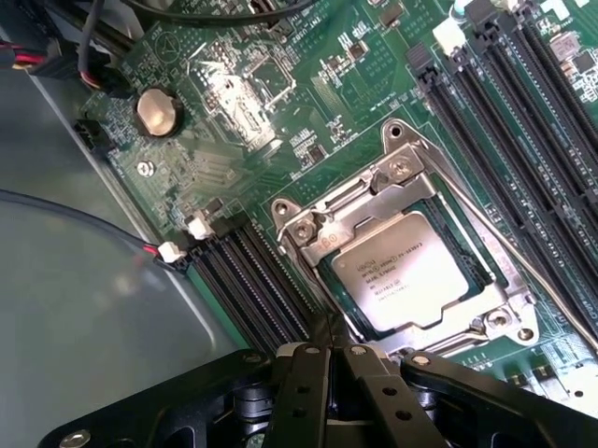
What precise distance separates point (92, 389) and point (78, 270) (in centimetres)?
4.6

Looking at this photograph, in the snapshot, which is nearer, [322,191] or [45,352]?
[45,352]

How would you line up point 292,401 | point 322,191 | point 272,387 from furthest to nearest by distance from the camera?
point 322,191
point 272,387
point 292,401

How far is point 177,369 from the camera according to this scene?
15.6 centimetres

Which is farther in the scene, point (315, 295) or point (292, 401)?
point (315, 295)

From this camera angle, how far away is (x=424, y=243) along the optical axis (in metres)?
0.141

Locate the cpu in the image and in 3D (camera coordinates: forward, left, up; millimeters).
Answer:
(407, 272), at (145, -43, -17)

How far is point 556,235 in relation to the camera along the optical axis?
13.0cm

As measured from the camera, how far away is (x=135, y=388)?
137 mm

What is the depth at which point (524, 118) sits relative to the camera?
0.410 ft

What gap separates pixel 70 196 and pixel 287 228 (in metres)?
0.095

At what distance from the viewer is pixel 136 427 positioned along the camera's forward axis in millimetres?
75

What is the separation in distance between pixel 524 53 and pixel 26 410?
0.190 m

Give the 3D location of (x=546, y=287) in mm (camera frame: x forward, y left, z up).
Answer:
(136, -93, -22)

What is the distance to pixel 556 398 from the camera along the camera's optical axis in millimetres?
148

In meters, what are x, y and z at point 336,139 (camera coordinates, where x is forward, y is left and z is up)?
(0.148, -0.015, 0.036)

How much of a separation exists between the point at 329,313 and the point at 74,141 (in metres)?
0.146

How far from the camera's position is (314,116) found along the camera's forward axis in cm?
14.8
